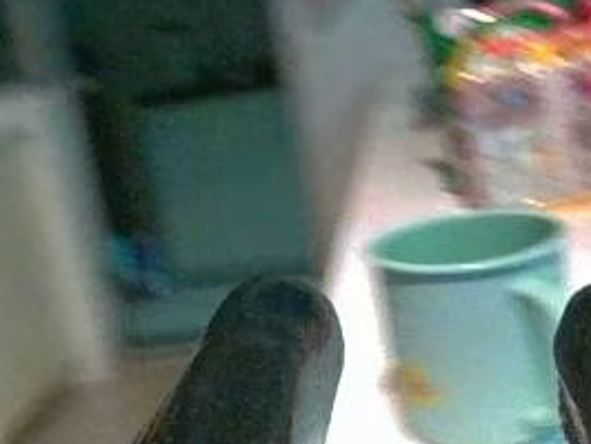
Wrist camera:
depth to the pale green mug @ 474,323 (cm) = 32.6
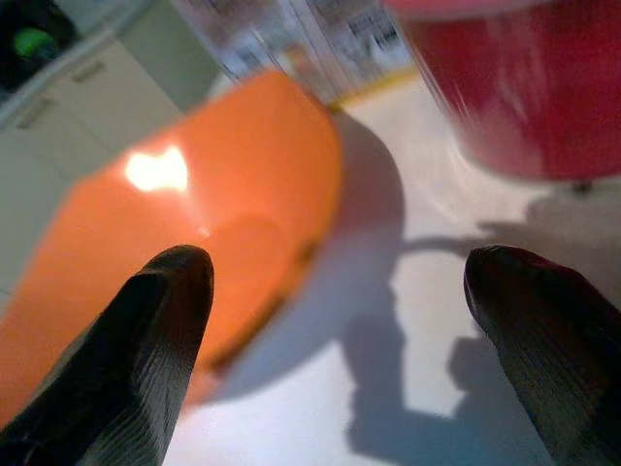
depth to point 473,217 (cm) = 15.6
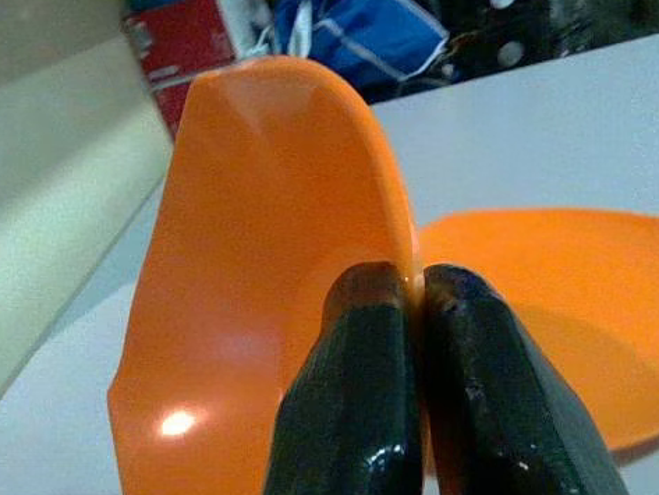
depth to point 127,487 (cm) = 22.1
